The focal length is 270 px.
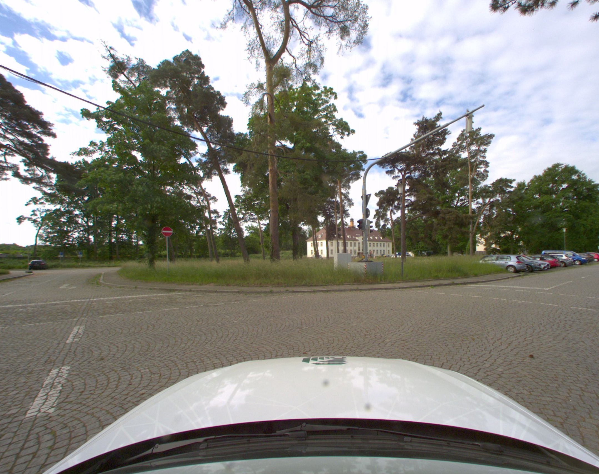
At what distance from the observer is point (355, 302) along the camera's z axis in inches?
339

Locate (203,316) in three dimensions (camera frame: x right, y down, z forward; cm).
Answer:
(-251, 209, 724)

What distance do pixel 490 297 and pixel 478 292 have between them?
1.25 m

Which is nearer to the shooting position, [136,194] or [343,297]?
[343,297]

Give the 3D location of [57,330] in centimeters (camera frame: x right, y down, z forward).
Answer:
(-524, 202, 624)

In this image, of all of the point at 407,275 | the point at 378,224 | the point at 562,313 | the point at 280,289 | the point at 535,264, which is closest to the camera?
the point at 562,313

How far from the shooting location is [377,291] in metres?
11.7

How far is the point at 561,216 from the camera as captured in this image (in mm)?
66536

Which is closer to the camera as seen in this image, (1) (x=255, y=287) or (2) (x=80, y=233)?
(1) (x=255, y=287)

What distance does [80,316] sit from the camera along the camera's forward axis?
7.78m

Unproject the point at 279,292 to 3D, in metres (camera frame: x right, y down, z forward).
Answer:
(-0.85, 2.49, 12.30)

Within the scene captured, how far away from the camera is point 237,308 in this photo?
818cm

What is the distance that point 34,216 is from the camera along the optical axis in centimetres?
7722

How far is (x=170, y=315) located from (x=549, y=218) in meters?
94.8

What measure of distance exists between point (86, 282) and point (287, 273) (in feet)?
52.0

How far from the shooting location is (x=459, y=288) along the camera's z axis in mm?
11664

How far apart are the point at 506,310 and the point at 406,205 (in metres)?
25.1

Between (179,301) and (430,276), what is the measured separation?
13.0m

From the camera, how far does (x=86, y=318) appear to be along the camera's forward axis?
24.1 ft

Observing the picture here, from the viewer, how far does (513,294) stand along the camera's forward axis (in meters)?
9.29

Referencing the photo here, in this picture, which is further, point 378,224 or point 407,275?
point 378,224

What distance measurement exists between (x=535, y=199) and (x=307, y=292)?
301 ft

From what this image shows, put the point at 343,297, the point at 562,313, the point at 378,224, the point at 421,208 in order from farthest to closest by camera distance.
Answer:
the point at 378,224 > the point at 421,208 > the point at 343,297 > the point at 562,313
